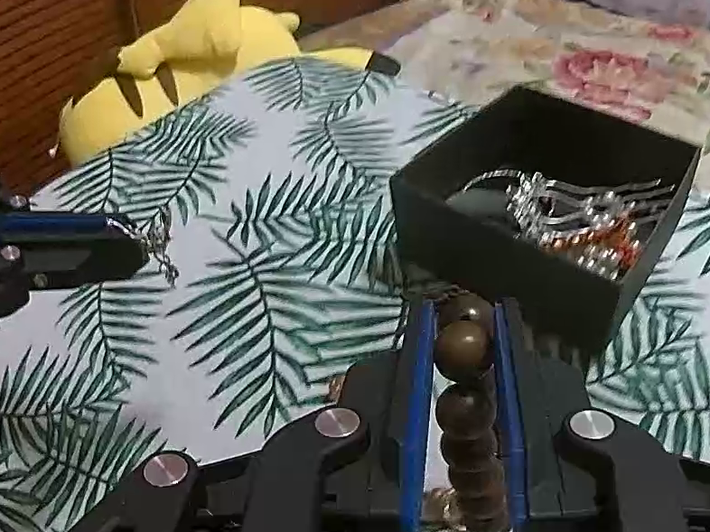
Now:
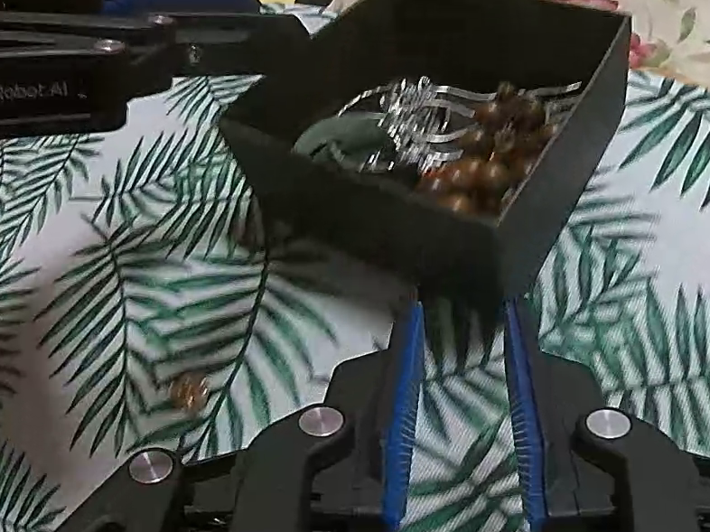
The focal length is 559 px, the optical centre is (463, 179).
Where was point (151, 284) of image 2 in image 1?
[295, 300]
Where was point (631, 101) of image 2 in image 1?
[687, 209]
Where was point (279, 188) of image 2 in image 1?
[430, 238]
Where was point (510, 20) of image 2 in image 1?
[609, 136]
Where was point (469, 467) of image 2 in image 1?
hidden
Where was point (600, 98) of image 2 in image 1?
[677, 207]
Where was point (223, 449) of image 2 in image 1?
hidden
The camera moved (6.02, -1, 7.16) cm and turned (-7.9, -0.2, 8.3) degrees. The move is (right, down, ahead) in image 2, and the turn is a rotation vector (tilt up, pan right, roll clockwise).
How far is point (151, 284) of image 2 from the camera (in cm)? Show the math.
Match in image 1: (295, 300)
Lens distortion: too large to triangulate
Depth ~ 22.2 cm
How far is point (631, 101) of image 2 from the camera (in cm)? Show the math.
Match in image 1: (687, 209)
Lens distortion: too large to triangulate
Depth ~ 27.0 cm
